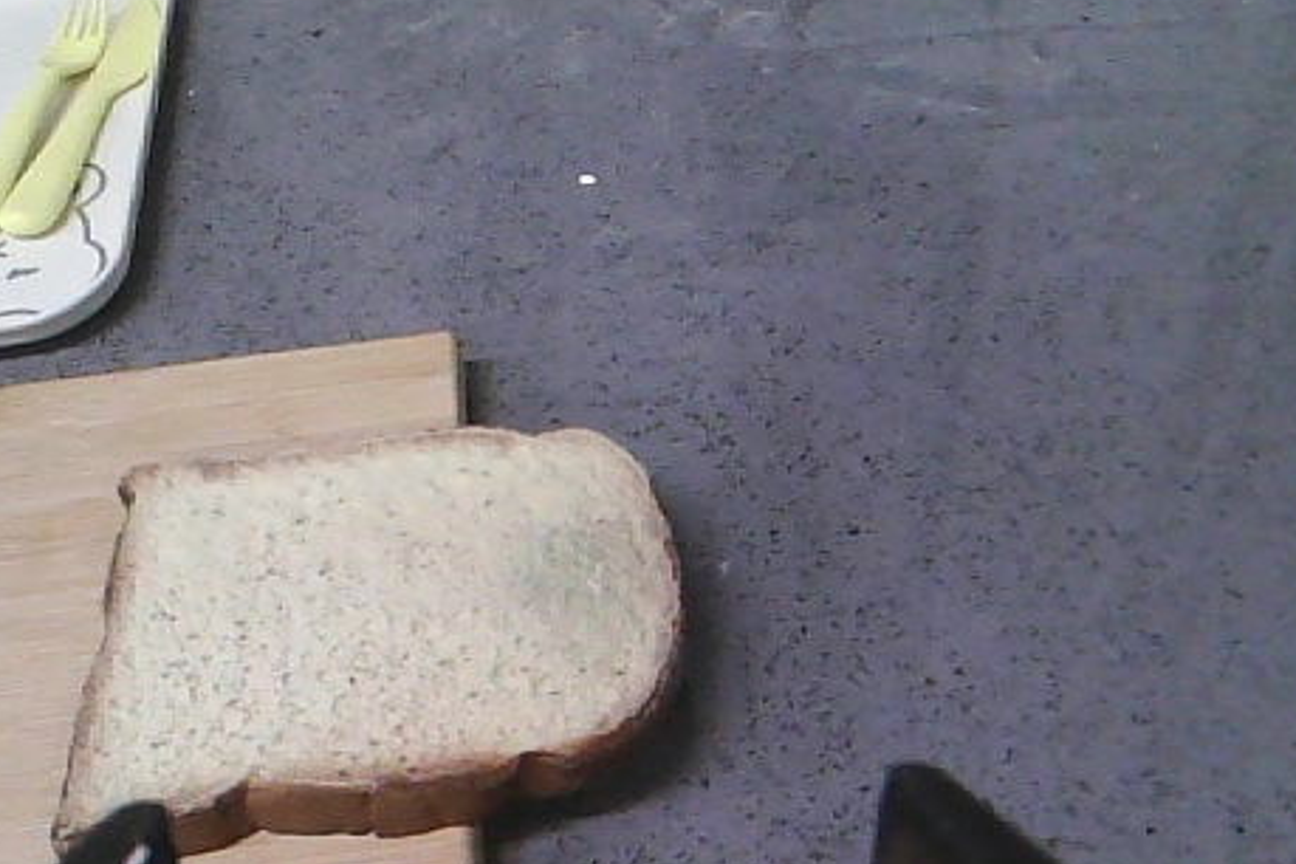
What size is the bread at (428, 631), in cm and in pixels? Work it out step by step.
Actual size ≈ 13.6 cm
Opposite edges: (97, 659), (682, 611)
Size in the image = √((682 − 97)² + (659 − 611)²) = 587 px
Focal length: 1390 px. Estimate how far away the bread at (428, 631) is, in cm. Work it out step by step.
Distance from the camera = focal length × actual size / size in the image = 1390 × 13.6 / 587 = 32.2 cm
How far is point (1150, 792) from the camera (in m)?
0.30
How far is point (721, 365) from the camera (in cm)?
41.2
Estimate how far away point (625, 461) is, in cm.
34.5
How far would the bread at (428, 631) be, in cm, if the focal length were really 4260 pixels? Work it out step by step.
Distance from the camera = focal length × actual size / size in the image = 4260 × 13.6 / 587 = 98.7 cm
